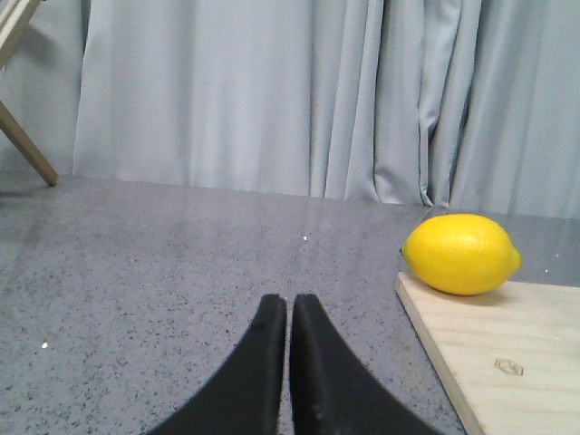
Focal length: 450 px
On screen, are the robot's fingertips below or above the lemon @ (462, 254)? below
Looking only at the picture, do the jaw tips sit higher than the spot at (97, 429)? yes
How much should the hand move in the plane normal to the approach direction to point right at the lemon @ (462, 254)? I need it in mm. right: 136 millimetres; down: 89 millimetres
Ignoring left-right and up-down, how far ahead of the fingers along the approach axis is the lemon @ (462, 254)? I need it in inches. roughly 8.2 inches
